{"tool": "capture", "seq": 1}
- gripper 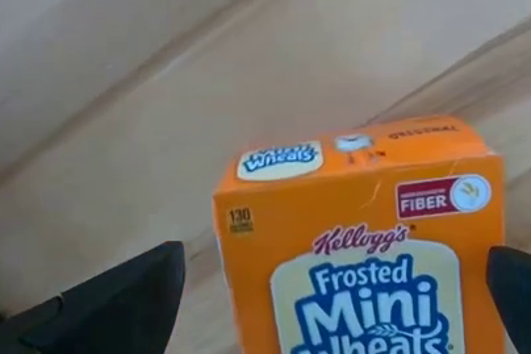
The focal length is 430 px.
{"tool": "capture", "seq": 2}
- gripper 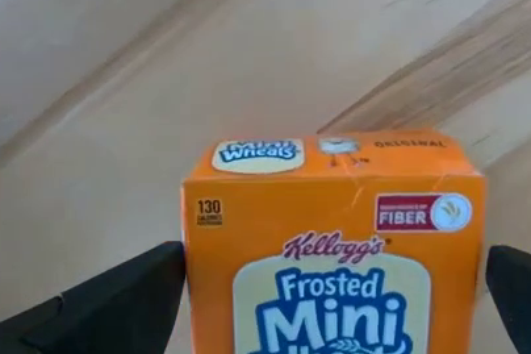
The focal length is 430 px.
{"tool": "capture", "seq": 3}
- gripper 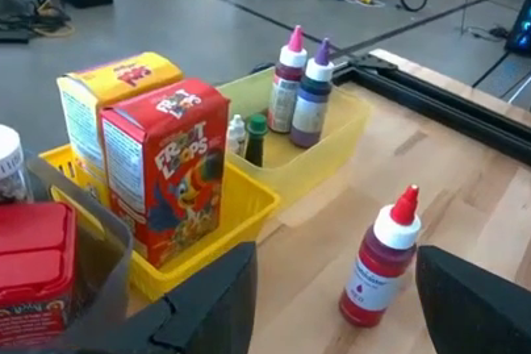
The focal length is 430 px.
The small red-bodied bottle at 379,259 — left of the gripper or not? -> no
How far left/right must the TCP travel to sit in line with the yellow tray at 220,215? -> left 3.0 inches
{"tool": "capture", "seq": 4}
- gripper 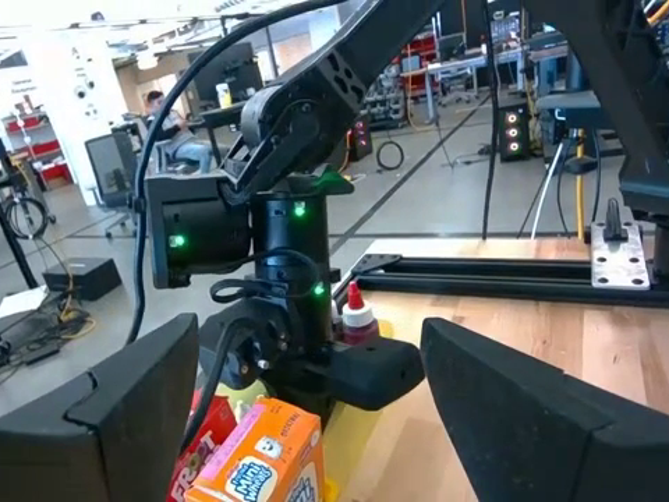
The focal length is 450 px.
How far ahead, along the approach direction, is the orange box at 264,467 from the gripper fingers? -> roughly 3.1 inches
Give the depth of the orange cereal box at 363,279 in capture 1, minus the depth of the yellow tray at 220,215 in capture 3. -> -9.7 inches
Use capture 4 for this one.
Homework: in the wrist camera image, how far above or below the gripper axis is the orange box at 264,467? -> down 4.8 inches
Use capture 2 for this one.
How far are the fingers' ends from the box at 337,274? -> roughly 0.4 inches
